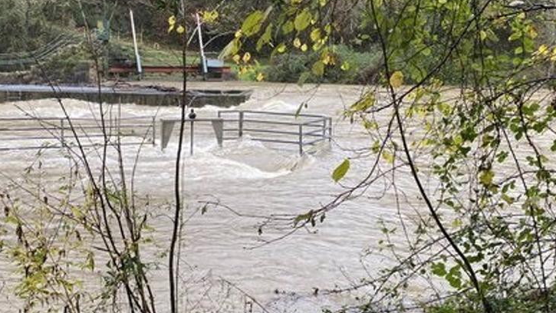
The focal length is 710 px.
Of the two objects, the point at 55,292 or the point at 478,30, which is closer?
the point at 478,30

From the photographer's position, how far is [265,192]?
38.8 ft

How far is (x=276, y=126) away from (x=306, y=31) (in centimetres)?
1518

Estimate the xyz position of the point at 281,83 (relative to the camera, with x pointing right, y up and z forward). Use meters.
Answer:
(0.12, 3.05, 29.69)

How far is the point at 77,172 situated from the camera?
485cm

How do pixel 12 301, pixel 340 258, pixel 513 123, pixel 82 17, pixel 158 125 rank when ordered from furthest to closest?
pixel 158 125, pixel 340 258, pixel 12 301, pixel 82 17, pixel 513 123

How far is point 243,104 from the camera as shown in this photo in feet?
79.3

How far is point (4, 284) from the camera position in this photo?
6.75 metres

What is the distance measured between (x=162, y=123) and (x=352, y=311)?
32.1ft

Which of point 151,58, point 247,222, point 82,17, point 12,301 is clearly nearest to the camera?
point 82,17

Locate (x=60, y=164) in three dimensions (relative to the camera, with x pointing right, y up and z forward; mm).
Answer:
(-4321, -159, 13842)

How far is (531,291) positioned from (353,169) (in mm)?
9844

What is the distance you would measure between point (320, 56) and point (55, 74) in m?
27.3

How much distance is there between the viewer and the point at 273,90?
27360mm

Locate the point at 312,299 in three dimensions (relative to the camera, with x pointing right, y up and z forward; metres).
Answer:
(0.31, -1.29, 6.40)

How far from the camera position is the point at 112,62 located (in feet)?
95.4

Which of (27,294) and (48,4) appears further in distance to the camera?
(48,4)

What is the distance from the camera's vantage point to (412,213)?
9903 mm

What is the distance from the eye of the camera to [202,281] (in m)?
7.07

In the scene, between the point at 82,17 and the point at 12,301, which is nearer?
the point at 82,17

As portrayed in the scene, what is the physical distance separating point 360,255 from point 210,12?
505 cm

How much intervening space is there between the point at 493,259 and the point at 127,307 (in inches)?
121

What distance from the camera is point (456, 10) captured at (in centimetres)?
237
